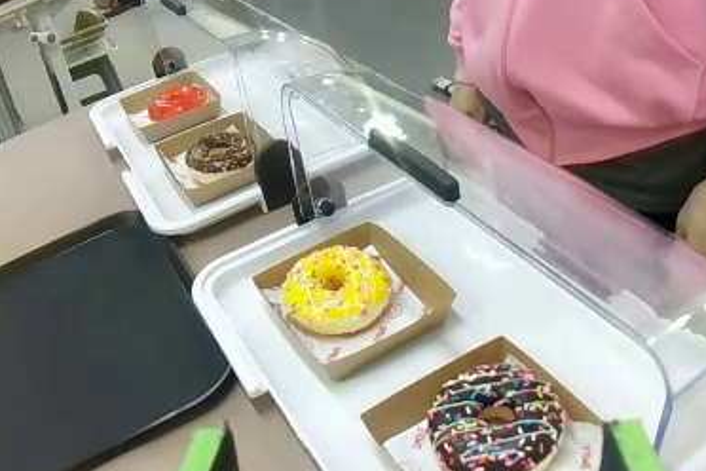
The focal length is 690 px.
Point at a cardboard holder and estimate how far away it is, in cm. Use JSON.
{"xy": [435, 293], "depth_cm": 57.1}
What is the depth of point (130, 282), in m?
0.722
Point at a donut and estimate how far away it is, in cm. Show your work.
Location: (494, 416)
Endpoints: (427, 424), (564, 424)
Span in the image = 564 - 427 = 137 px
Actual span: about 9.2 cm
Distance = focal length * actual span / span in the image = 690 * 9.2 / 137 = 46.3 cm
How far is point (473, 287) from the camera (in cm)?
59.6
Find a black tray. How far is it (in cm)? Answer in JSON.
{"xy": [90, 350], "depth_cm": 65.1}
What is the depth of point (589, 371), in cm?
49.5
